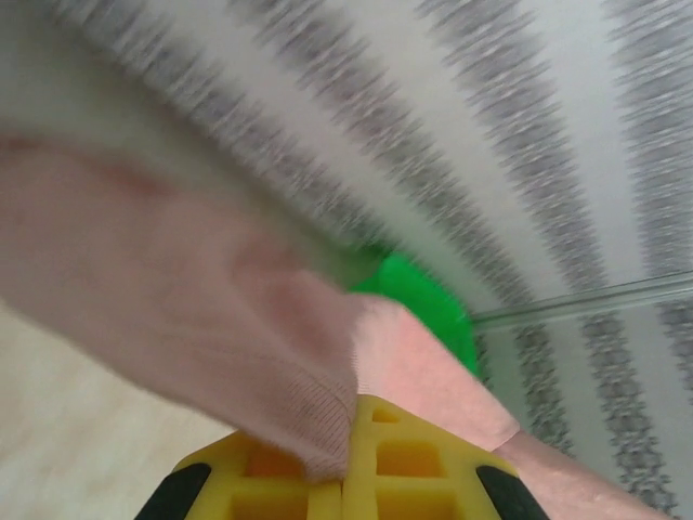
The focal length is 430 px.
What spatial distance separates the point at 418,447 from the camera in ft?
0.23

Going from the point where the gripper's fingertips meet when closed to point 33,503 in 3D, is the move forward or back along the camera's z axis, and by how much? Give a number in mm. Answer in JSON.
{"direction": "forward", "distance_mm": 205}

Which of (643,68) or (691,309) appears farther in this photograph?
(691,309)

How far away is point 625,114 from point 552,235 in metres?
0.25

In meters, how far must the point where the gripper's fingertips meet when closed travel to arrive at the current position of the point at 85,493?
0.34

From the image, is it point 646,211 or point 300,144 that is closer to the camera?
point 300,144

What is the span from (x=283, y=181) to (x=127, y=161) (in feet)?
0.65

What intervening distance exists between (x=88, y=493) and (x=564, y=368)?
2.758ft

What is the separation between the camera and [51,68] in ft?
1.28

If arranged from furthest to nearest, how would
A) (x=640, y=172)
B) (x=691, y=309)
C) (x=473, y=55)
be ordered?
(x=691, y=309) → (x=640, y=172) → (x=473, y=55)

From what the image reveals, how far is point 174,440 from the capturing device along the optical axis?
39.9 cm

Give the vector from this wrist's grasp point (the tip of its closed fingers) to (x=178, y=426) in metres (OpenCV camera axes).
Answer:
(-0.155, 0.121, 0.311)

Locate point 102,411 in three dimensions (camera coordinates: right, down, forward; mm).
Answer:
(-198, 123, 352)

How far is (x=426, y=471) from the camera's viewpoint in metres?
0.07

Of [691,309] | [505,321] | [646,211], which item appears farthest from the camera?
[505,321]

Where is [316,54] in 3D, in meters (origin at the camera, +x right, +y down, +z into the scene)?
(-0.022, -0.200, 0.406)

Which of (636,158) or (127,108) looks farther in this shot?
(636,158)

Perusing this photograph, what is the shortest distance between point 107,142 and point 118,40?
3.73 inches

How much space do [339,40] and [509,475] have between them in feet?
1.34

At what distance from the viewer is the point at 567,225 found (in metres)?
0.66

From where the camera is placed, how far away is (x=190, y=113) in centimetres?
46.9

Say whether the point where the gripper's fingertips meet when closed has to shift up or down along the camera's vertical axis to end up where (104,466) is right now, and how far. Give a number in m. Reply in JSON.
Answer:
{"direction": "down", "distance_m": 0.130}

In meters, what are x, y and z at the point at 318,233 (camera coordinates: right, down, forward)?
(-0.033, -0.048, 0.684)

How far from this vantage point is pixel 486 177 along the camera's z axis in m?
0.56

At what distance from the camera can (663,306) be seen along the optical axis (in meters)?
0.80

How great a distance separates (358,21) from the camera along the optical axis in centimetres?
37.6

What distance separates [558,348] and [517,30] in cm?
69.5
